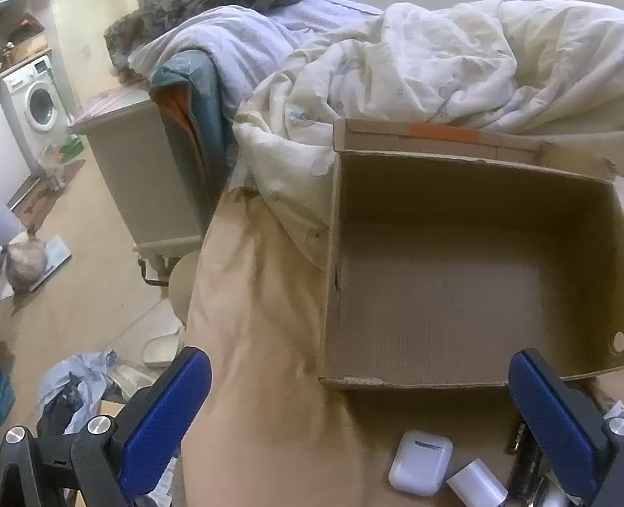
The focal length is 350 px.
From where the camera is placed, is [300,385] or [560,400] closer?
[560,400]

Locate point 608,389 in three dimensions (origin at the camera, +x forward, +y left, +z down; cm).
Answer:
(24.6, -29.6, 14.5)

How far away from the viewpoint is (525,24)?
1.564 ft

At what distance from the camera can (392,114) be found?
44.6cm

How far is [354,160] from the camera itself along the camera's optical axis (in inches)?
11.54

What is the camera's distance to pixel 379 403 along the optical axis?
0.953 ft

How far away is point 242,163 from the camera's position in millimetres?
538

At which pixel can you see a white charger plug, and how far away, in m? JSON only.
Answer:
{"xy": [478, 488], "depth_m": 0.194}

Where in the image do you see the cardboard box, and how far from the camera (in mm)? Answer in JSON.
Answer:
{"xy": [479, 280], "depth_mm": 337}

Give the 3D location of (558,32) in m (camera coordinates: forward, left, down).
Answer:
(0.403, -0.406, -0.381)

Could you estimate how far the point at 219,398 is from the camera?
12.34 inches

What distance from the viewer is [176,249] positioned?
40.60 inches

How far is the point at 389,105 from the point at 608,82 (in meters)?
0.367

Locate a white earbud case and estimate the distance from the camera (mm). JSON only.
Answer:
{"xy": [420, 462], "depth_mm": 233}

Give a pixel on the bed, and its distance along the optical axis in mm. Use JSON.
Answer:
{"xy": [262, 429], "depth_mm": 285}

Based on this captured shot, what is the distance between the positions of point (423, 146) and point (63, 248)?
1545mm

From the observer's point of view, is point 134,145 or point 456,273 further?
point 134,145

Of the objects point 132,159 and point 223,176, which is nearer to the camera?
point 223,176

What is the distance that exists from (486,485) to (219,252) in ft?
1.316

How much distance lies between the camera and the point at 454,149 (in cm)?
44.0

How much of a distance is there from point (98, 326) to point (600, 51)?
1.455 metres
